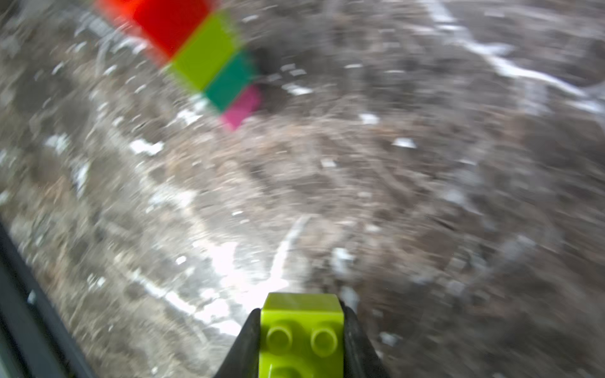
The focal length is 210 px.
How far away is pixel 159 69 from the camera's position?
0.192 metres

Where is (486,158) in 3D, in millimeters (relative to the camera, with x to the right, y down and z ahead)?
(113, -17, 133)

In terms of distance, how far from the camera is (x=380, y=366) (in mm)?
61

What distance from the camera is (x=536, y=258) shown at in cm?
11.9

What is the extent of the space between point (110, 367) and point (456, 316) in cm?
23.3

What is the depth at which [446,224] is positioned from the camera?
0.424ft

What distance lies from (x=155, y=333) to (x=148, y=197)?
0.306 ft

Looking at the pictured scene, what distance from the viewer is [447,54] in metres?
0.150

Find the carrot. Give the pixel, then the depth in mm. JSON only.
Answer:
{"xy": [208, 58], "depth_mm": 99}

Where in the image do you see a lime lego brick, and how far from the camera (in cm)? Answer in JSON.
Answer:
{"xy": [302, 338], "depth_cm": 7.5}

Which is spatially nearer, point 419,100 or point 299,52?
point 419,100

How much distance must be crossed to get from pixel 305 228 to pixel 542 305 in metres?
0.133

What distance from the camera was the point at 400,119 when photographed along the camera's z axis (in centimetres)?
14.6

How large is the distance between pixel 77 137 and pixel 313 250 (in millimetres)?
237

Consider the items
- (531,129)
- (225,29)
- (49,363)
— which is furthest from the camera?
(49,363)

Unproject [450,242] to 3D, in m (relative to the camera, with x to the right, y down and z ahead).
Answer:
(0.088, 0.030, 0.127)

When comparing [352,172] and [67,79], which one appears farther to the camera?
[67,79]

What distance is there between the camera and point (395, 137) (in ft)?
0.474

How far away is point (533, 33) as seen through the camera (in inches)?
5.61
